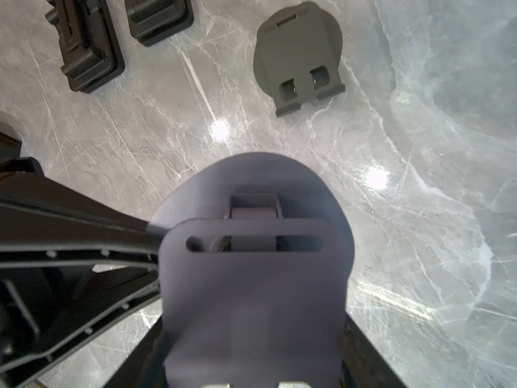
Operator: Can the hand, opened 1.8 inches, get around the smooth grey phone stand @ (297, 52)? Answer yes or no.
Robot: no
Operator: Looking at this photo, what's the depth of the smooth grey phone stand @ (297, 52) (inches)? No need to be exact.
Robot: 9 inches
